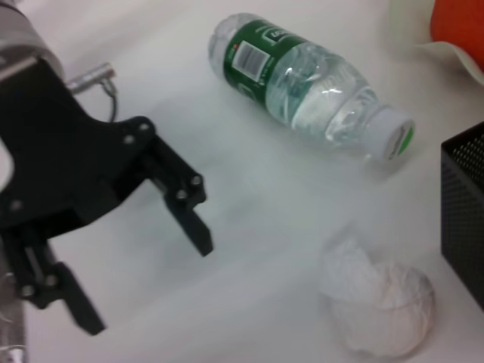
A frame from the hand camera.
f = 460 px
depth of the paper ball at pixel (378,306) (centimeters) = 26.2
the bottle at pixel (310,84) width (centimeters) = 5.8
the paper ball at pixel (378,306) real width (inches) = 2.7
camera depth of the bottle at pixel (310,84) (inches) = 12.0
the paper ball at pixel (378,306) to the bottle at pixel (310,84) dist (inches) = 5.8
